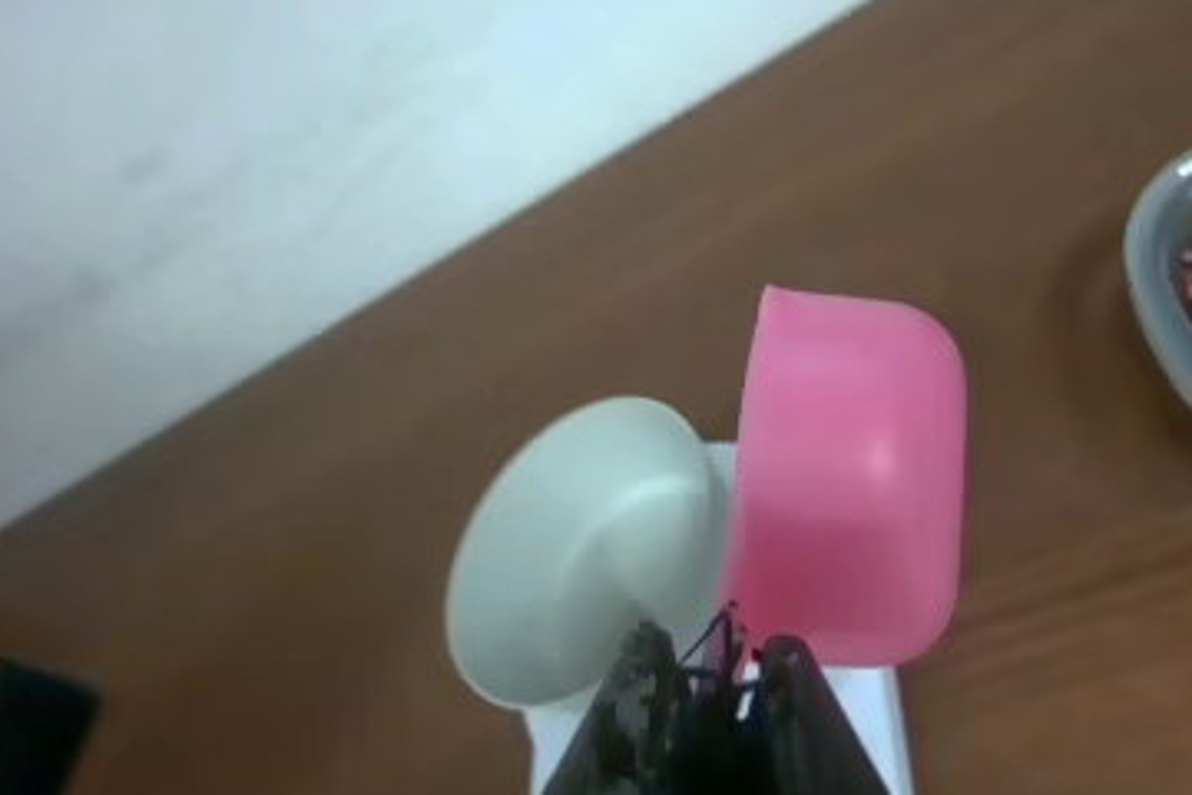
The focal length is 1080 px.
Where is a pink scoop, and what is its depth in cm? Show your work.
Location: (852, 422)
Edge pixels: (738, 470), (963, 491)
Apparent size = sqrt((963 - 738)**2 + (491 - 470)**2) = 226 px
True size ~ 2.4 cm
Distance from the camera = focal length * true size / apparent size = 1080 * 2.4 / 226 = 11.5 cm
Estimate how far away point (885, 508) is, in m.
0.108
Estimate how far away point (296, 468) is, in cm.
70.9
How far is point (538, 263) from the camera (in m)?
0.691
